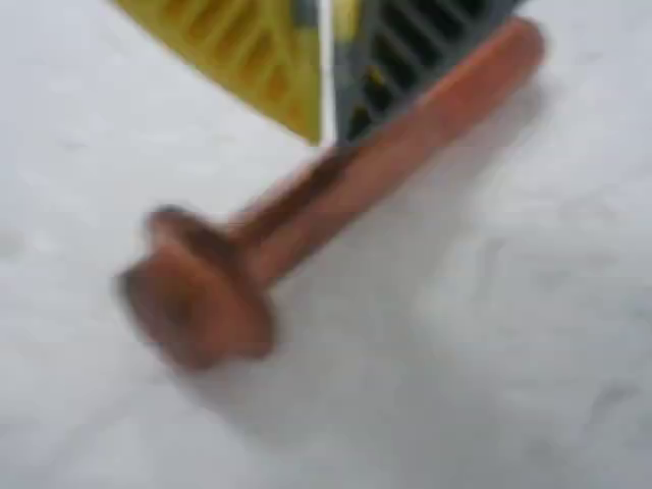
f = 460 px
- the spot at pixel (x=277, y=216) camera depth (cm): 12.8
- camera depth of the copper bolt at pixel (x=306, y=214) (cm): 12.8
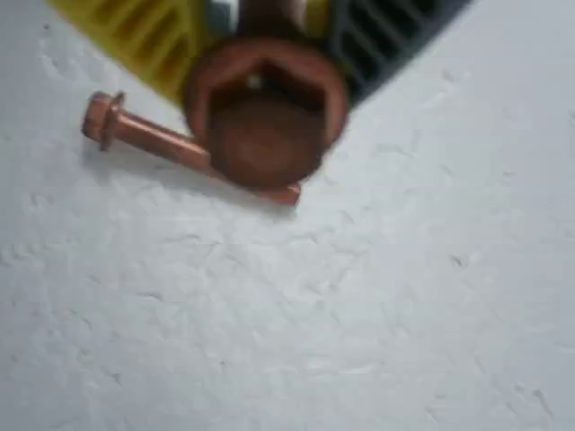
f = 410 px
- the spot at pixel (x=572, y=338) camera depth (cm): 25.6
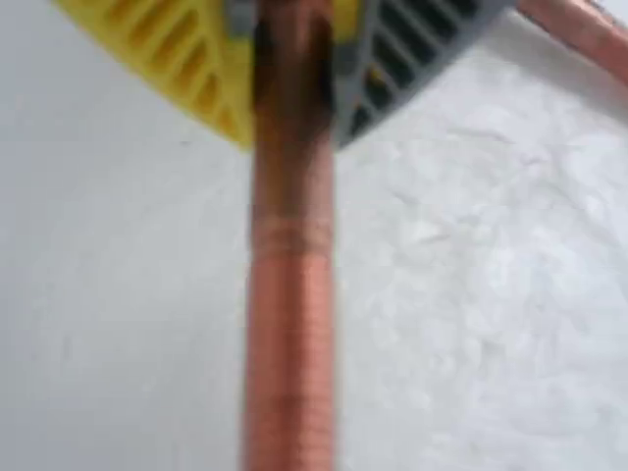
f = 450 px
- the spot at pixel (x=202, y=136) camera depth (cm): 15.8
